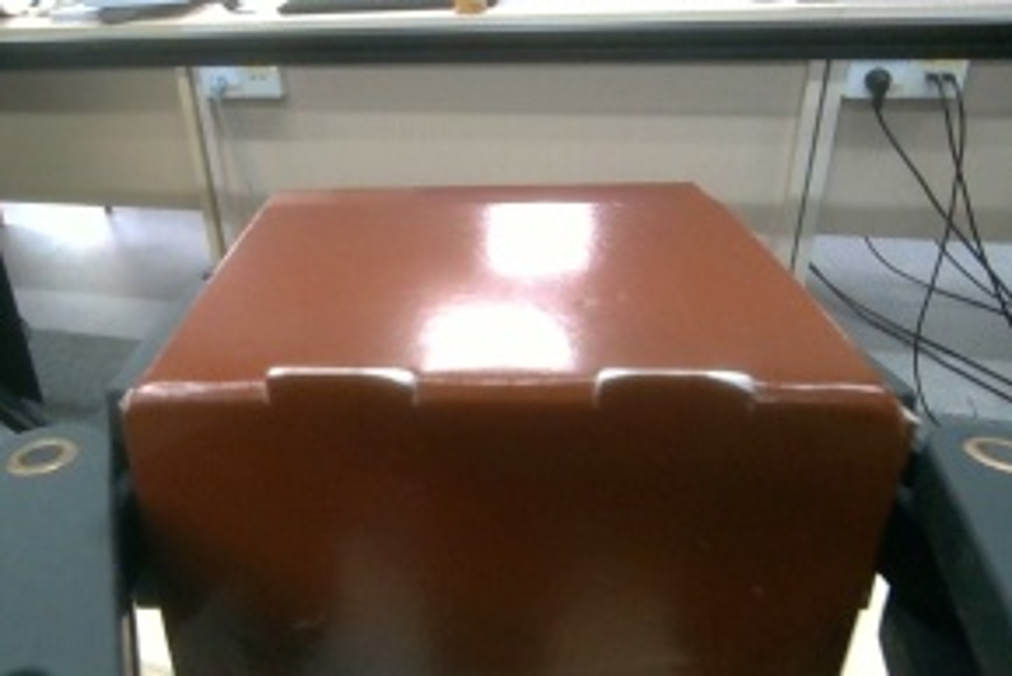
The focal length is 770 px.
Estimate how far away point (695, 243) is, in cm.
9.3
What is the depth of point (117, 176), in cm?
165.4
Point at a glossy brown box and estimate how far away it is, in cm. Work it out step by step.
Pixel: (516, 432)
Edges: (127, 429), (908, 429)
Size in pixels = 908 - 127 = 781 px
True size ≈ 6.9 cm
Depth = focal length · true size / size in pixels = 770 · 6.9 / 781 = 6.8 cm
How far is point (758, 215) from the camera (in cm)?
139.8
